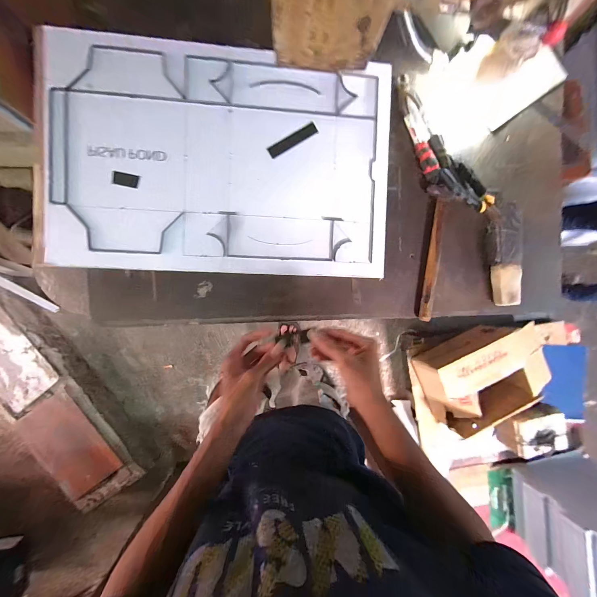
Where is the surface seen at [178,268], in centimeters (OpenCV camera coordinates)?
(-22.2, -5.6, 48.2)

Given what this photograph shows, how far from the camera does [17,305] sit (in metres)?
1.07

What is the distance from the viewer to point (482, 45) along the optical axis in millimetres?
457

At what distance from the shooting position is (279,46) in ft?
1.01

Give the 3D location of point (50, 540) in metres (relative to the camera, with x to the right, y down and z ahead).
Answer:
(-1.203, 1.174, 1.270)

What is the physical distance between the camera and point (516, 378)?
107.8 centimetres

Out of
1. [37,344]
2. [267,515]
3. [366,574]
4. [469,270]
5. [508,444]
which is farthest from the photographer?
[508,444]

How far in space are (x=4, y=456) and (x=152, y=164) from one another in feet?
5.12

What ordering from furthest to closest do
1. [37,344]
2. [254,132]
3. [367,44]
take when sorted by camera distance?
[37,344], [254,132], [367,44]

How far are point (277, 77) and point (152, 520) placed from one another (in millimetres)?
706

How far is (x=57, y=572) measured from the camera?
1.27m

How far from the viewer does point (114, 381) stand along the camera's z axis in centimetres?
119.2

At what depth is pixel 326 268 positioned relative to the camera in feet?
1.68

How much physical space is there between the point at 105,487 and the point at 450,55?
1778mm

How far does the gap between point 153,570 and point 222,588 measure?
0.14 meters

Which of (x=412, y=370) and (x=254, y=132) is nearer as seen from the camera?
(x=254, y=132)

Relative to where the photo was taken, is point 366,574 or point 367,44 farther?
point 367,44

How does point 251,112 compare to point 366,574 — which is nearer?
point 366,574

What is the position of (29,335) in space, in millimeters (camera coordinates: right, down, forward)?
(-1111, 151, 1083)

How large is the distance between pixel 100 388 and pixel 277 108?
131.8 centimetres

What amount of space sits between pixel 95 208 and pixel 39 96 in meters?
0.21

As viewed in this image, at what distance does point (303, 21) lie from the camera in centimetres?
27.9

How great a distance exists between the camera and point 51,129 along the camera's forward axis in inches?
17.63
